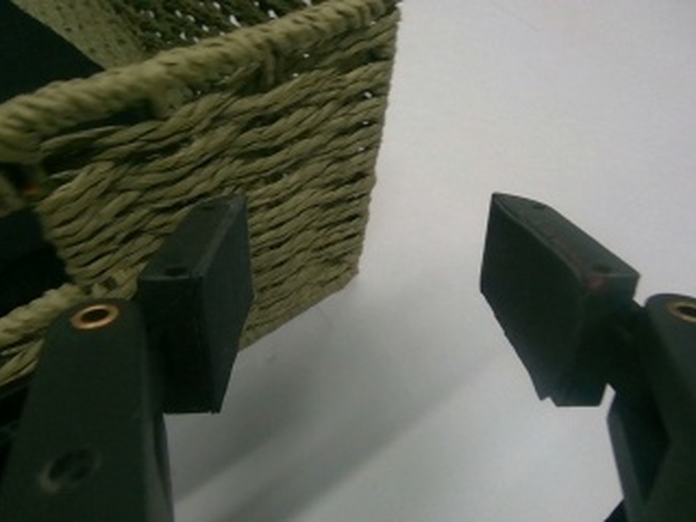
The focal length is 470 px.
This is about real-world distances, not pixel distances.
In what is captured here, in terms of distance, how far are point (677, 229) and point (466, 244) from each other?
0.361 feet

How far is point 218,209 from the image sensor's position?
105mm

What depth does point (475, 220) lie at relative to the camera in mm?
221

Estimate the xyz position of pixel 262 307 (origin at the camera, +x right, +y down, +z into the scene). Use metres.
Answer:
(-0.030, 0.016, 0.165)

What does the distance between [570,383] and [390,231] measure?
0.135m

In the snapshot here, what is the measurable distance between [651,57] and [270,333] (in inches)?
12.71

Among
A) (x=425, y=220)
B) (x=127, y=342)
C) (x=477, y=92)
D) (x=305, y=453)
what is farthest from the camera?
(x=477, y=92)

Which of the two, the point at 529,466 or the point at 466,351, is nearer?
the point at 529,466

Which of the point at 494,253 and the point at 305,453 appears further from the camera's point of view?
the point at 305,453

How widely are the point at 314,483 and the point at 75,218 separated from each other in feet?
0.360

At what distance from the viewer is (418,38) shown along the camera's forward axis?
12.13 inches

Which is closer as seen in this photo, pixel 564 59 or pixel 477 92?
pixel 477 92

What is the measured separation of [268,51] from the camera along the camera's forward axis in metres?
0.092

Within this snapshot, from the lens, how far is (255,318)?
0.168 meters

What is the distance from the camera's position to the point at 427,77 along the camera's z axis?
284 millimetres

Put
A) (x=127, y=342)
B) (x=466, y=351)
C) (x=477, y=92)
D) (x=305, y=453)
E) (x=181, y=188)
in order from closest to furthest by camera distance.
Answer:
(x=127, y=342), (x=181, y=188), (x=305, y=453), (x=466, y=351), (x=477, y=92)

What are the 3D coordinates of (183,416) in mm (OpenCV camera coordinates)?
(-56, 53, 160)

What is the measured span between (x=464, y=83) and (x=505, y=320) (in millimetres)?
219

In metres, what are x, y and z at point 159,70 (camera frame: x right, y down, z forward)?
(-0.033, -0.033, 0.081)

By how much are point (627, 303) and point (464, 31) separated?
11.49 inches

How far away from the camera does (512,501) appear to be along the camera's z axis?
15.4cm

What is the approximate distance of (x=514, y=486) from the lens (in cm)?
15.7

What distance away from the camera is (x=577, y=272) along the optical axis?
79 mm
